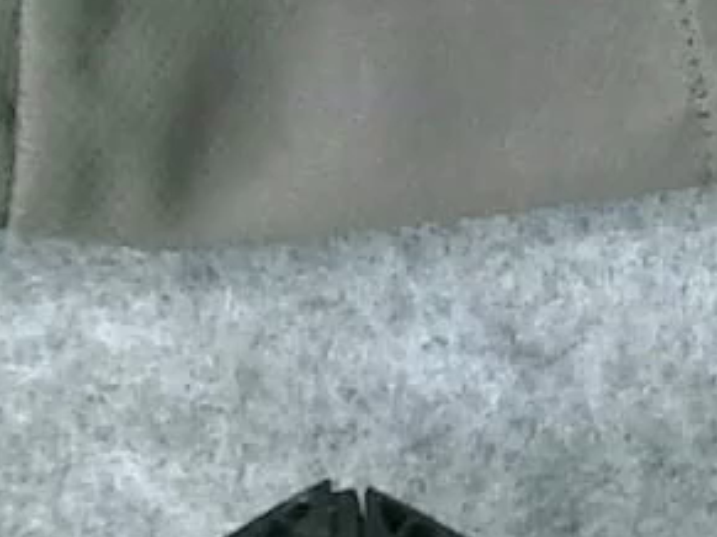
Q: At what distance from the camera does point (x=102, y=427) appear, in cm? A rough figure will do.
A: Point (x=102, y=427) appears at a camera distance of 14 cm.
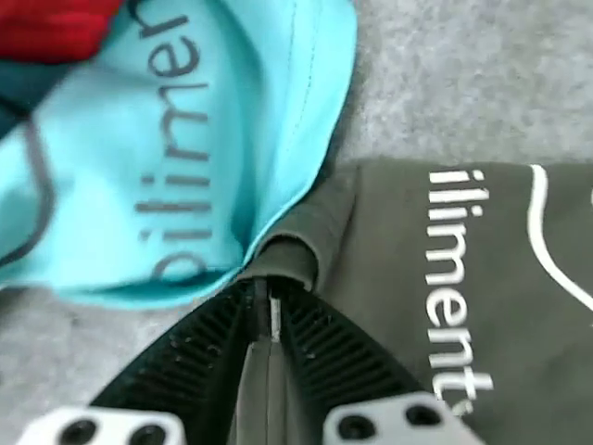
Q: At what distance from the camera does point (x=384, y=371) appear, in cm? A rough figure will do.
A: Point (x=384, y=371) appears at a camera distance of 9 cm.
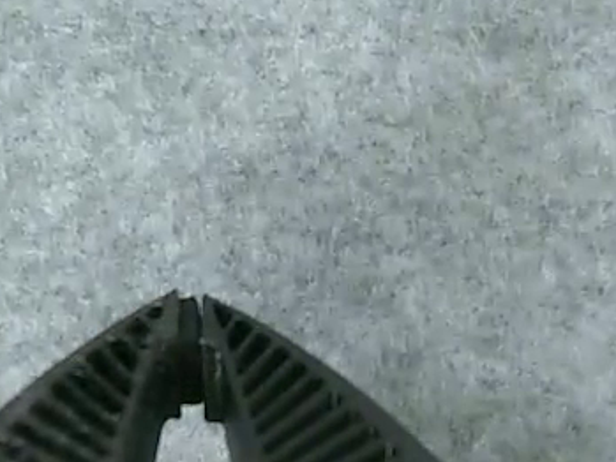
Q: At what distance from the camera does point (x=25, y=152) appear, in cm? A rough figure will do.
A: Point (x=25, y=152) appears at a camera distance of 17 cm.
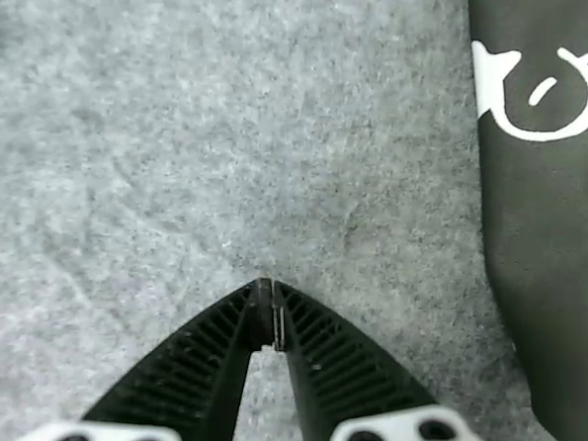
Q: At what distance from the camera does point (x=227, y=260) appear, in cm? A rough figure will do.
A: Point (x=227, y=260) appears at a camera distance of 13 cm.
